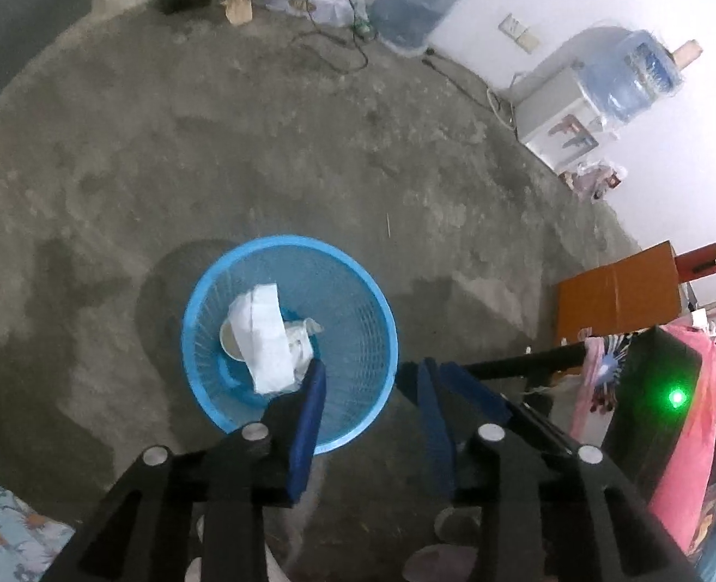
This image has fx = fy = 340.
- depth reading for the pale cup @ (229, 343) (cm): 42.4
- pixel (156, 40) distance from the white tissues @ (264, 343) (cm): 81.6
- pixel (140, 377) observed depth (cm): 42.3
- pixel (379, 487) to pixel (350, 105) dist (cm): 84.0
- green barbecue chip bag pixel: not in view
